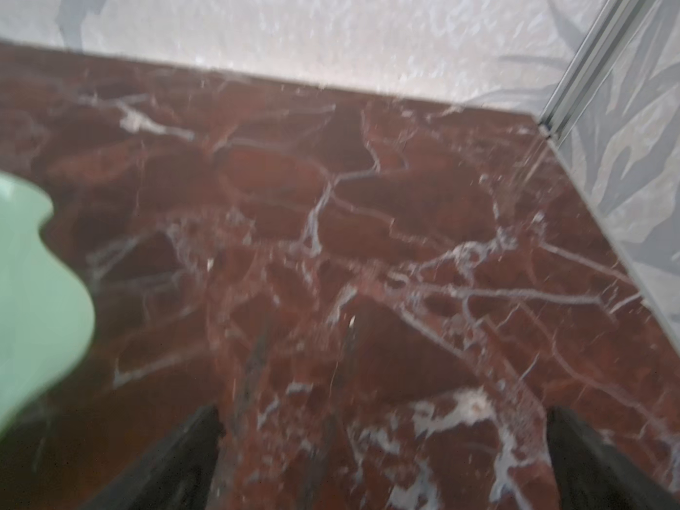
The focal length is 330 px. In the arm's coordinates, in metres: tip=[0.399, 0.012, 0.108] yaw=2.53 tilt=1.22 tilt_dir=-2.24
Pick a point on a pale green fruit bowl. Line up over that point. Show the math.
Pale green fruit bowl: pixel (7, 311)
Spot straight below the gripper: (347, 481)
Error right in the image ≈ -0.169 m
Error up in the image ≈ 0.057 m
Image right, in the arm's axes = (cos(yaw), sin(yaw)) = (cos(2.53), sin(2.53)) = (-0.819, 0.574)
Image up, in the arm's axes = (-sin(yaw), cos(yaw)) = (-0.574, -0.819)
Move = error right × image right + error up × image up = -0.169 × (-0.819, 0.574) + 0.057 × (-0.574, -0.819) = (0.106, -0.144) m
Target = tip + move = (0.399, 0.012) + (0.106, -0.144) = (0.505, -0.132) m
Distance to move = √(0.106² + (-0.144)²) = 0.179 m
Already lined up (within 0.02 m)? 0.179 ≥ 0.02, so no
